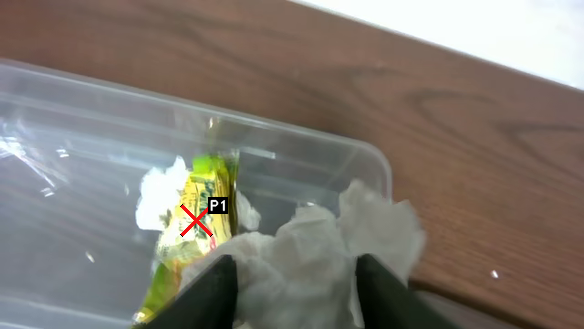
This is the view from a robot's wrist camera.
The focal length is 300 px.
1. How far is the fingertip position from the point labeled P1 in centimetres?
About 11.4 cm straight-line.
